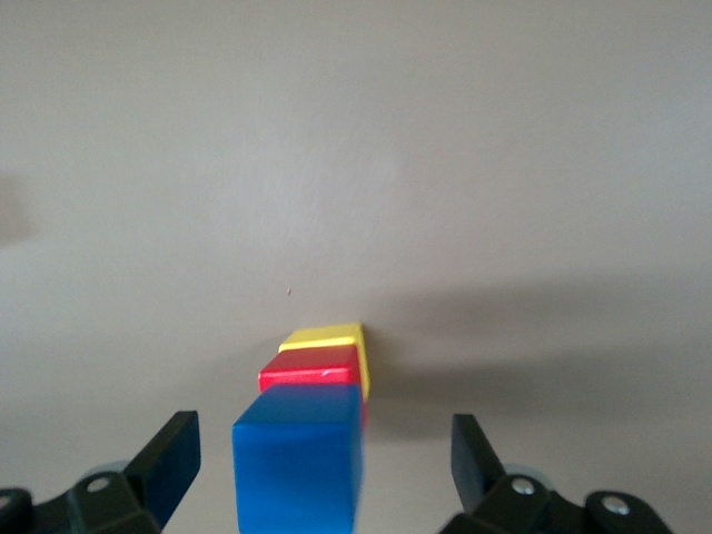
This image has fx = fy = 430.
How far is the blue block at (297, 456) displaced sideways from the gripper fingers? Left by 1.3 cm.
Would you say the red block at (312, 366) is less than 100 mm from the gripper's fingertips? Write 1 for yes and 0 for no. 1
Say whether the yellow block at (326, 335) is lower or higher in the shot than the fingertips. Higher.
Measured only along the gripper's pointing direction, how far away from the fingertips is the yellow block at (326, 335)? 12.3 cm.
